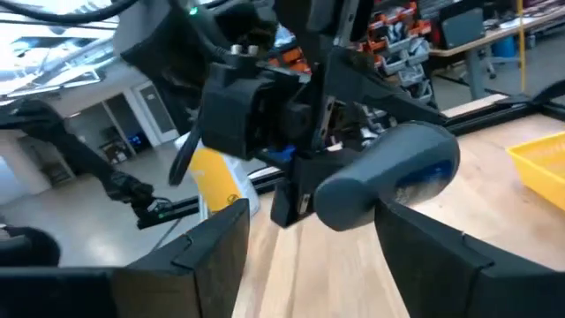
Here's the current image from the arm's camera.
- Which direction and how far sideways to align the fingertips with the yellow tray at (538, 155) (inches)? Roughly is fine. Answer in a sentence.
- Taken left-right from the claw, the yellow tray at (538, 155) is located 13 inches to the right.
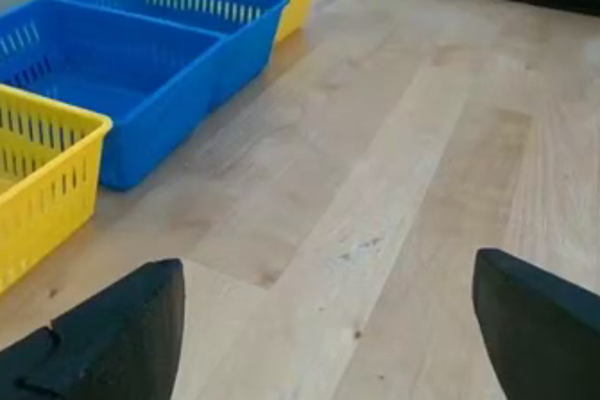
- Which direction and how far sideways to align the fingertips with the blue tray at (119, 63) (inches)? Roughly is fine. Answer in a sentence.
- Taken left-right from the claw, the blue tray at (119, 63) is located 5 inches to the left.
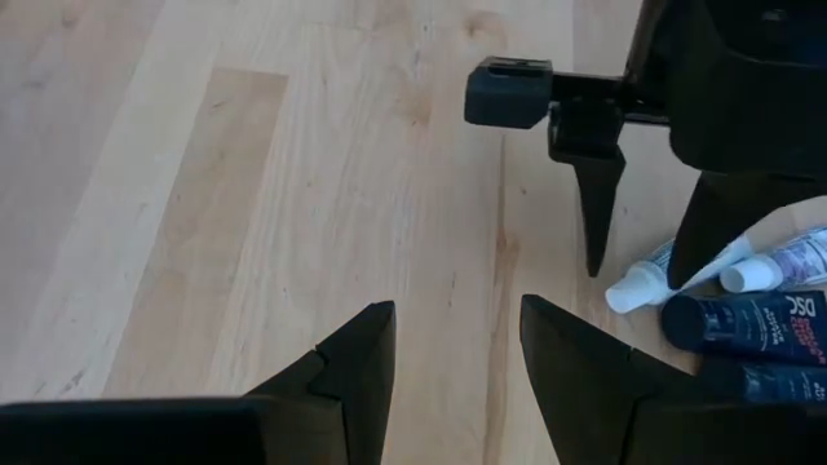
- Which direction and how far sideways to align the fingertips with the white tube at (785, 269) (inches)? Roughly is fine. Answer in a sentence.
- Taken left-right from the claw, the white tube at (785, 269) is located 7 inches to the right.
